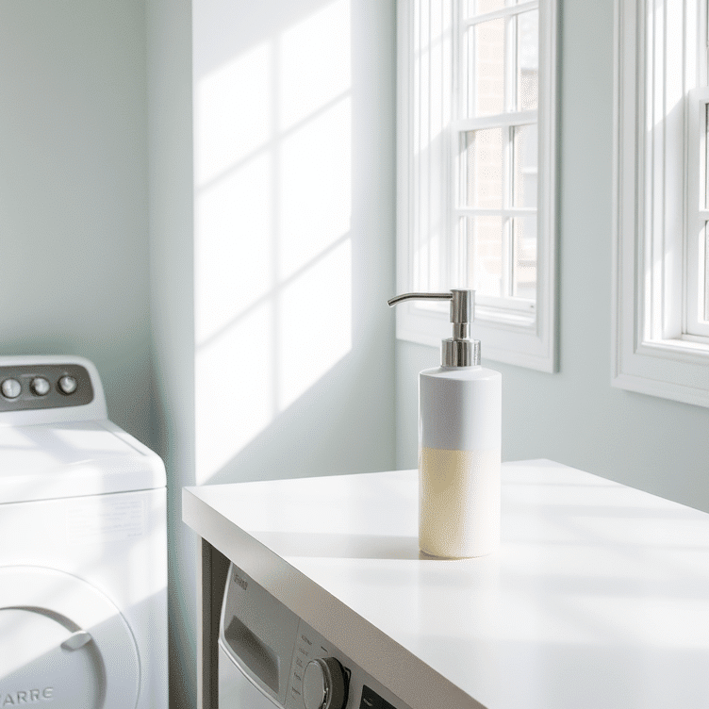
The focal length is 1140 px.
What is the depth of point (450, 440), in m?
1.216
